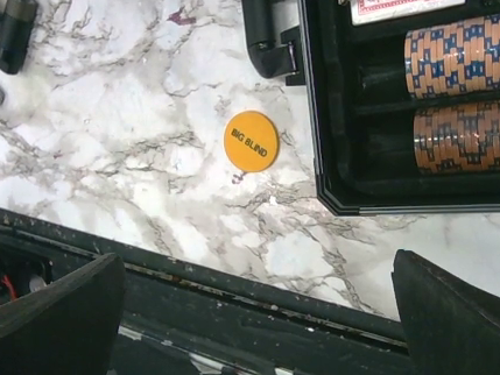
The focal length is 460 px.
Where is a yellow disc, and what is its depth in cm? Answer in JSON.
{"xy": [251, 136], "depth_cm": 35.7}
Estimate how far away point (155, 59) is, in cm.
38.5
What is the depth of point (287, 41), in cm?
28.8
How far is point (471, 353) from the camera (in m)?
0.089
